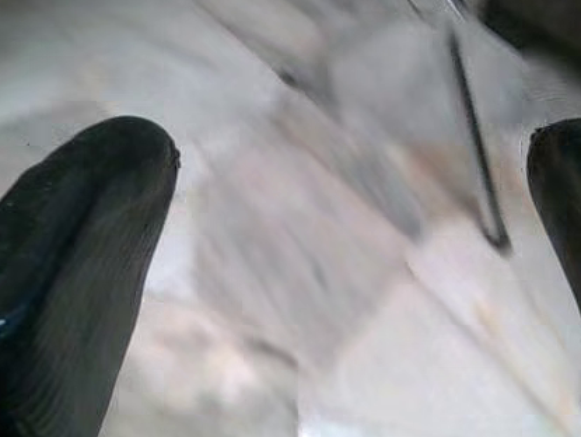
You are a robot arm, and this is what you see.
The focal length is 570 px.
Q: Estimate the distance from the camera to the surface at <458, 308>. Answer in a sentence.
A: The surface at <458, 308> sits 74.2 cm from the camera.
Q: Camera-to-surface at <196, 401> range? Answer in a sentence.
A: The camera depth at the surface at <196, 401> is 68.3 cm.
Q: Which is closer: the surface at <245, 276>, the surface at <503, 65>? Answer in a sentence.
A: Comparing the surface at <245, 276> and the surface at <503, 65>, the smaller distance from the camera belongs to the surface at <245, 276>.
